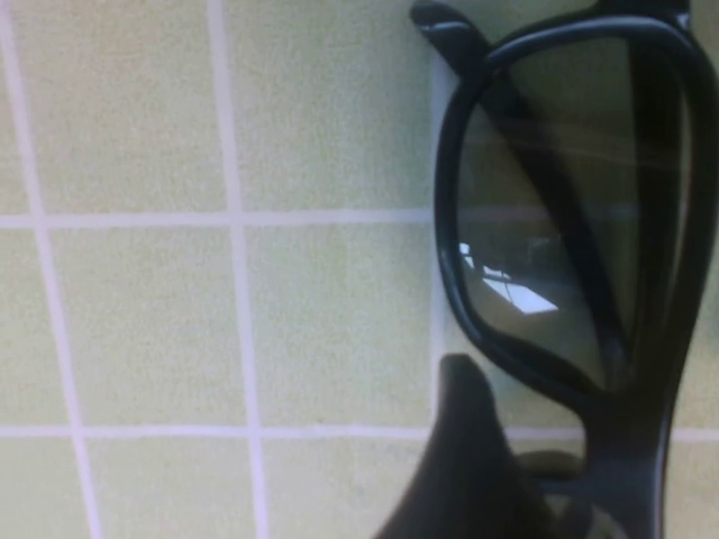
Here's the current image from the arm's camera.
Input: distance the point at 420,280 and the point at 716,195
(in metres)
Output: It comes to 0.059 metres.
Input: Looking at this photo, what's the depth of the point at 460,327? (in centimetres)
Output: Roughly 14.7 centimetres.
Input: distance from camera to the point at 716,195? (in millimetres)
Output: 130 millimetres.
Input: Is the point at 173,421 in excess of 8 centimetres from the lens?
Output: Yes.
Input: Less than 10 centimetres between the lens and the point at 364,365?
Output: No.
